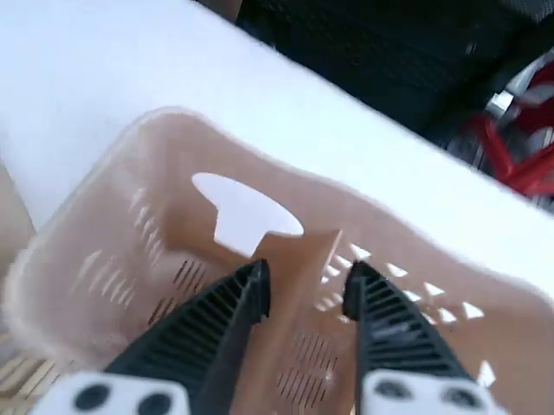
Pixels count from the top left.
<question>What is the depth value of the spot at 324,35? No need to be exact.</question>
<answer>approx. 25 in</answer>
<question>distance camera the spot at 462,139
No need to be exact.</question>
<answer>approx. 55 in</answer>
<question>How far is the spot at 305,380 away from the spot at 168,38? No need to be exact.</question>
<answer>approx. 11 in</answer>
